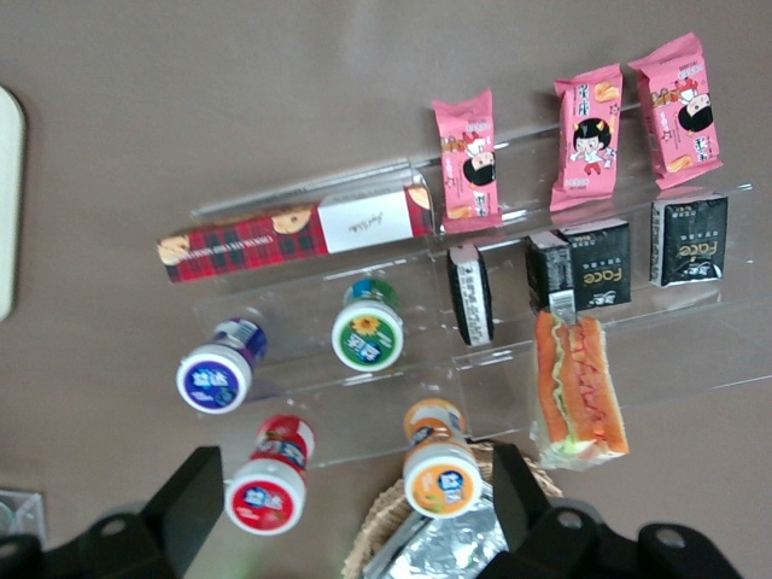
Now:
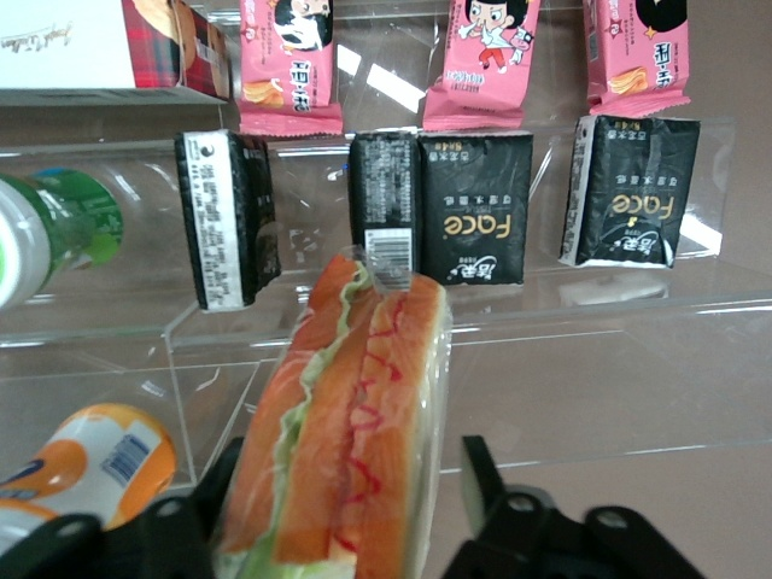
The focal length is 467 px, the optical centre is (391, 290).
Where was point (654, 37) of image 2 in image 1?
[693, 136]
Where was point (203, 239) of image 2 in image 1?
[467, 311]
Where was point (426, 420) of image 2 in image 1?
[610, 386]
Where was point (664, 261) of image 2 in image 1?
[715, 276]
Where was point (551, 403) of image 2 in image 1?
[650, 362]
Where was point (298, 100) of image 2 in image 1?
[480, 213]
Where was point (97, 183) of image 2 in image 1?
[386, 284]
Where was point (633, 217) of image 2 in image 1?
[693, 256]
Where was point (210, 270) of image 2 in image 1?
[472, 326]
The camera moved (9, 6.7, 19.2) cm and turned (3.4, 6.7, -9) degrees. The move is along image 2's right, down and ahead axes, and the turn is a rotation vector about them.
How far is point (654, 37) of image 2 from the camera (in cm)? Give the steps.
Match in image 1: (693, 136)
Lens distortion: small
Corrected for the turn = (693, 136) rotated by (-3.4, -6.7, 9) degrees = (633, 216)
Shift in y = 216 - 37 = 179 px
Pixels from centre = 216 - 290 = -74 px
Depth = (focal length × move down - pixels from centre × move ahead) / shift = (467 × 6.7 - (-74) × 19.2) / 179 = (3128.9 - (-1420.8)) / 179 = 4549.7 / 179 = 25.4 cm
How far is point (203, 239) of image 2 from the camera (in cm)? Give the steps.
Match in image 1: (467, 311)
Lens distortion: small
Corrected for the turn = (467, 311) rotated by (-3.4, -6.7, 9) degrees = (406, 346)
Shift in x = 406 - 203 = 203 px
Pixels from centre = 406 - 391 = 15 px
Depth = (focal length × move right - pixels from centre × move ahead) / shift = (467 × 9 - 15 × 19.2) / 203 = (4203 - 288) / 203 = 3915 / 203 = 19.3 cm
